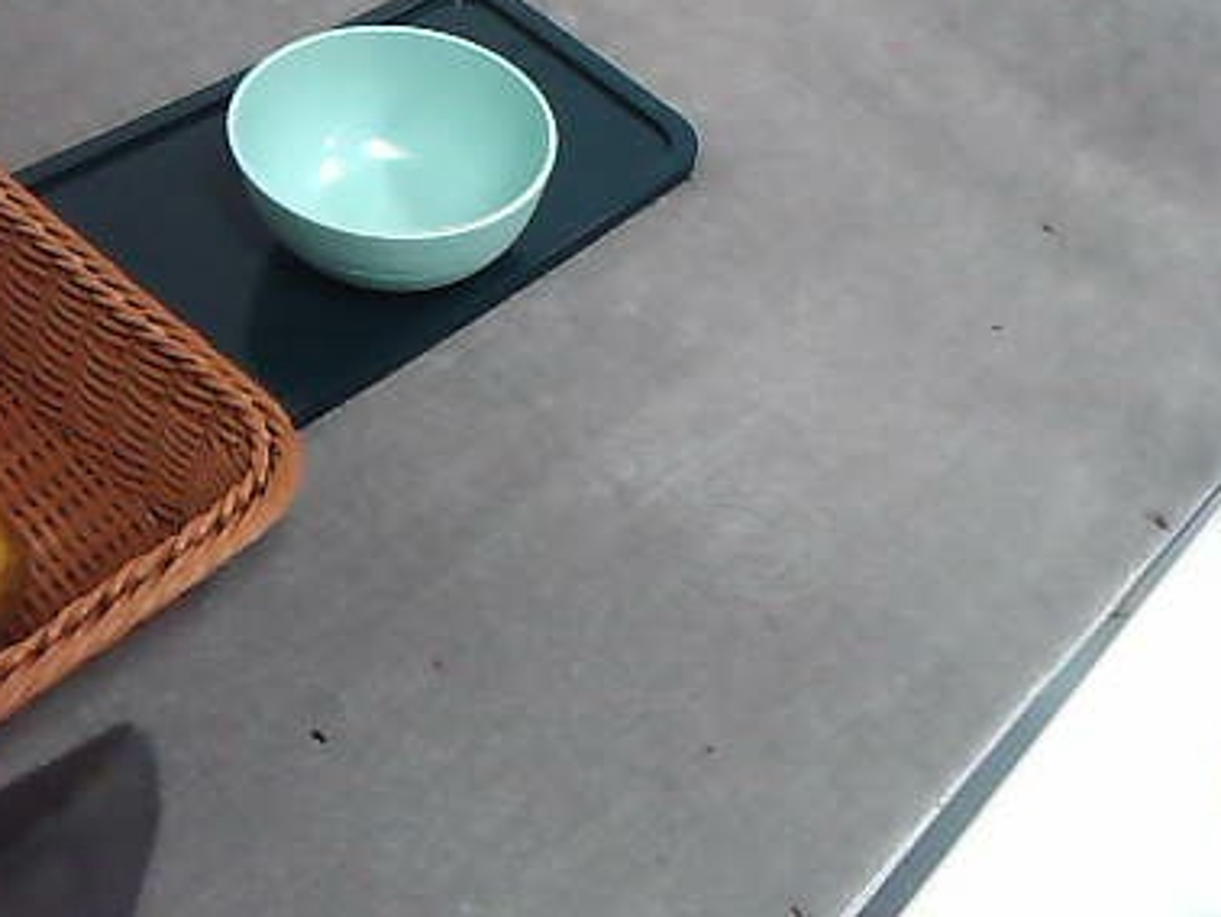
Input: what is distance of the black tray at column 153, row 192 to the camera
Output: Roughly 58.4 cm.
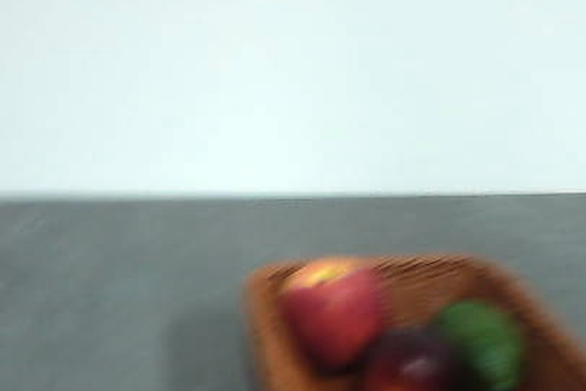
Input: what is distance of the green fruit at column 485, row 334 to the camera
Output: Roughly 40.6 cm.
